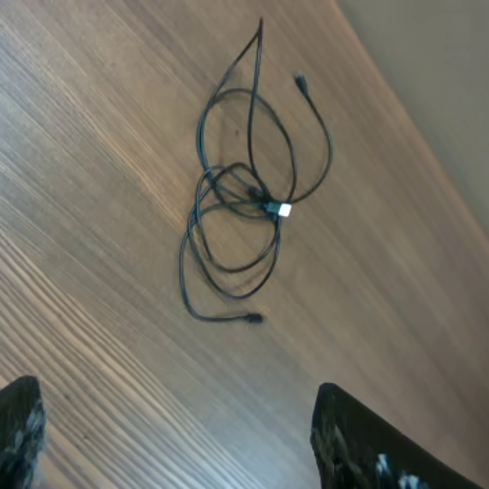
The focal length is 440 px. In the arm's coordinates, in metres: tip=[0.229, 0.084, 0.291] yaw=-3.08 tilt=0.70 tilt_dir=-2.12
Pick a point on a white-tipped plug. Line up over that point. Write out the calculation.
White-tipped plug: at (283, 211)
Going straight down, the gripper lands at: (24, 315)
Offset right in the image ~ 0.262 m
Offset up in the image ~ 0.110 m
Image right, in the arm's axes = (cos(yaw), sin(yaw)) = (cos(-3.08), sin(-3.08)) = (-0.998, -0.062)
Image up, in the arm's axes = (-sin(yaw), cos(yaw)) = (0.062, -0.998)
Move = offset right * image right + offset up * image up = 0.262 * (-0.998, -0.062) + 0.110 * (0.062, -0.998) = (-0.255, -0.126) m
Goal = tip + move = (0.229, 0.084) + (-0.255, -0.126) = (-0.026, -0.042) m
Distance to move = sqrt((-0.255)**2 + (-0.126)**2) = 0.284 m
Lined up already (within 0.02 m)? 0.284 >= 0.02, so no
